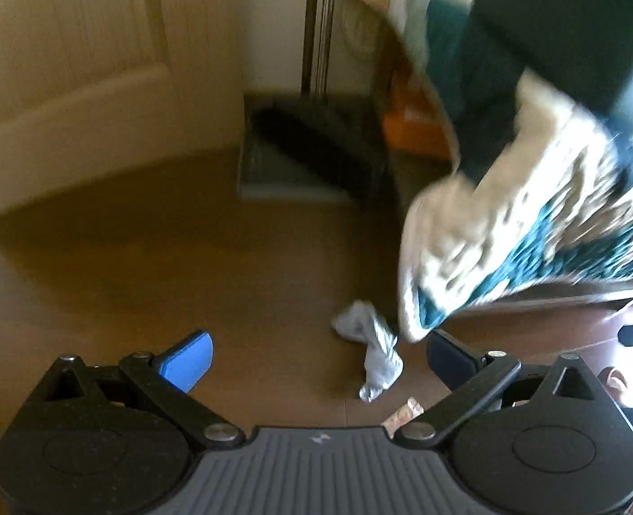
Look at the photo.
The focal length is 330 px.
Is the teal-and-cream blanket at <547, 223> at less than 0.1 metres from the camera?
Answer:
Nope
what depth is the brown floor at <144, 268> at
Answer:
51.6 centimetres, roughly.
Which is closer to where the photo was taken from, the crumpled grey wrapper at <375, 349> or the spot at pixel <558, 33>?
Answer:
It looks like the spot at pixel <558, 33> is nearer.
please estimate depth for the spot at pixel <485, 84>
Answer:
21.5 centimetres.
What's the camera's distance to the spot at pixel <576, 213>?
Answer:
Close to 19.6 centimetres.
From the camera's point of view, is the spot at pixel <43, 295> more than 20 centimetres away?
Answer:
Yep
